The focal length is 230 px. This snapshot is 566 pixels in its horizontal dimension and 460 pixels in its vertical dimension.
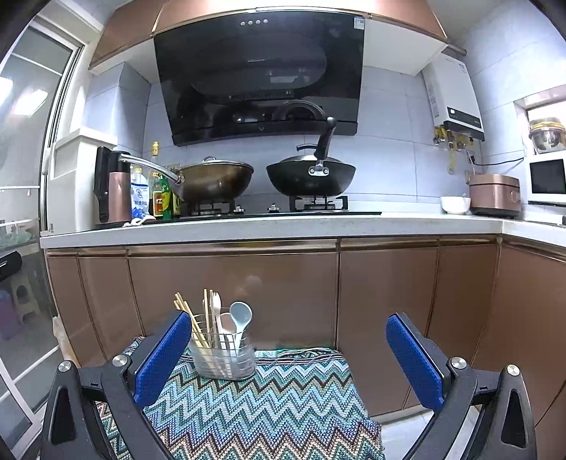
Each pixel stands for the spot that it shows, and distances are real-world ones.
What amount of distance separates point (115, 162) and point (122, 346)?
618 millimetres

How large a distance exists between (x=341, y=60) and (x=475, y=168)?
1032 millimetres

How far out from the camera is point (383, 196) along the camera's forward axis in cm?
107.1

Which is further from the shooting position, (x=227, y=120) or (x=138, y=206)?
(x=227, y=120)

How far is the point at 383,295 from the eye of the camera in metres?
0.531

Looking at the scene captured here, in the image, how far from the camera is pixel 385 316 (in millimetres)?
538

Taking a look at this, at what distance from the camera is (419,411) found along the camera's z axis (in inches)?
23.07

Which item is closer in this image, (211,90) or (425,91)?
(211,90)

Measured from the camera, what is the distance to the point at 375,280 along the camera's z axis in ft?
1.728

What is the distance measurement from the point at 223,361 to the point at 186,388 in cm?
11.3

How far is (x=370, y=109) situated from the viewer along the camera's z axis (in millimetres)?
1026

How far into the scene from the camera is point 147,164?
0.562m

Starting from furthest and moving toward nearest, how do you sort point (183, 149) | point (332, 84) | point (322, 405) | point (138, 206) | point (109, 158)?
point (183, 149)
point (332, 84)
point (138, 206)
point (109, 158)
point (322, 405)

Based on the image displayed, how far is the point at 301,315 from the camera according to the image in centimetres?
54.0

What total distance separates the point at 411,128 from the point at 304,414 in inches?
52.23

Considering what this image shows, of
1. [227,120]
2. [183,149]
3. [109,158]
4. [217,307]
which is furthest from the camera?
[183,149]

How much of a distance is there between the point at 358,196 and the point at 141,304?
3.333ft

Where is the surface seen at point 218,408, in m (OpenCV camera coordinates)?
(-0.128, 0.339, 0.329)

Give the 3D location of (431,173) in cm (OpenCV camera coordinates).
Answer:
(81.7, -32.5, 105.0)

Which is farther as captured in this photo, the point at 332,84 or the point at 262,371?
the point at 332,84

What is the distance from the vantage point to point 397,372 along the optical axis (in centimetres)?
55.7

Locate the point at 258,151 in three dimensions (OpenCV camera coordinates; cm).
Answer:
(-11.8, -38.0, 106.3)

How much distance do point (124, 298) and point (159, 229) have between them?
26.4 cm
